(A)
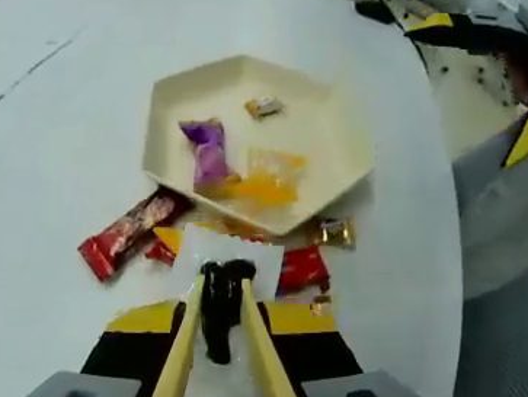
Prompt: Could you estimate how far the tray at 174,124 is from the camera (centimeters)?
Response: It's 28.6 cm away.

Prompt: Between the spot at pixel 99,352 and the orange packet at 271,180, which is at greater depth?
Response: The orange packet at 271,180 is the more distant one.

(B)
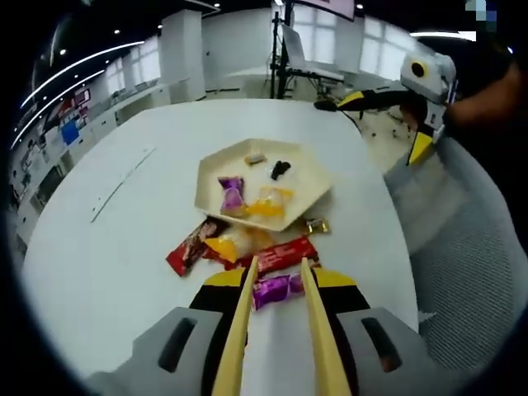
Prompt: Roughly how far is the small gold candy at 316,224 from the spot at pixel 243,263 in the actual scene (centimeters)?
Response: Estimated: 10.7 cm.

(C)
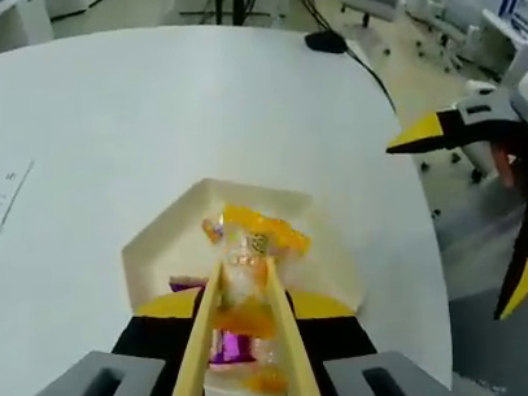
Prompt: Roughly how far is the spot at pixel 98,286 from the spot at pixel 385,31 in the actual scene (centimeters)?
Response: Close to 333.7 cm.

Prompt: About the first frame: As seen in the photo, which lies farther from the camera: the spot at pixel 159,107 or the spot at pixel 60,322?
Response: My answer is the spot at pixel 159,107.

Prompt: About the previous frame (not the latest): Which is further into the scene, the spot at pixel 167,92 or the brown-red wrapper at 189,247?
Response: The spot at pixel 167,92.

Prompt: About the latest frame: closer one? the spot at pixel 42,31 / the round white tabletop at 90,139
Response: Closer: the round white tabletop at 90,139

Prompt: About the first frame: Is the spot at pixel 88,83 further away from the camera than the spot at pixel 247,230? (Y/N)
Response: Y

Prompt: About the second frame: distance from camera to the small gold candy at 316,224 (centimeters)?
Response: Approximately 22.5 cm.

